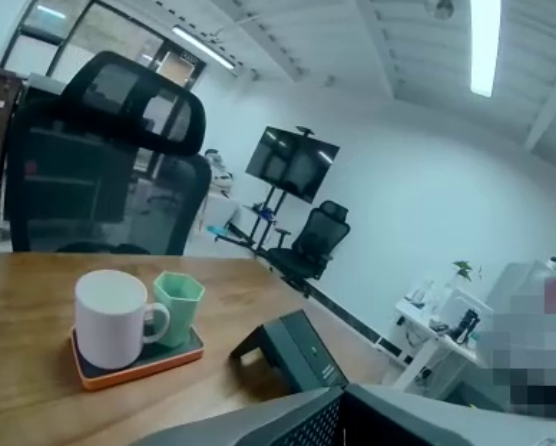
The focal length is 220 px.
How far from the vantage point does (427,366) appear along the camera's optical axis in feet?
4.53

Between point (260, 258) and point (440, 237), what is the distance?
6.839ft

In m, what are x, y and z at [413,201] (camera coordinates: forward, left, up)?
(1.868, -1.297, 0.260)

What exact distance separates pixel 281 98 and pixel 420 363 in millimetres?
3843

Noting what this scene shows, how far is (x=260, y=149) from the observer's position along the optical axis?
2.83m

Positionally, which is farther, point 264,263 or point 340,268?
point 264,263

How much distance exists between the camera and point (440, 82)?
169.7cm

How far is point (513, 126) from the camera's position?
52.96 inches

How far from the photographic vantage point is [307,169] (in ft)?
7.62

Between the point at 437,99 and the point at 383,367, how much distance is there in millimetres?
2763

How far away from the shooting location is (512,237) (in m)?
1.22

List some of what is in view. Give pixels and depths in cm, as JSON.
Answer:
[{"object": "telephone", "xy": [297, 347], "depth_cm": 29.3}]

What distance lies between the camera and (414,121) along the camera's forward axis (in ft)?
6.68

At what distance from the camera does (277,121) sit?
330.7 centimetres

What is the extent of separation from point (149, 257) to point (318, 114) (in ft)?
9.62

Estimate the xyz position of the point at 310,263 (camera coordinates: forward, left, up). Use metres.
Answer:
(2.127, -0.314, -0.397)

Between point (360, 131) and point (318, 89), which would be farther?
point (318, 89)
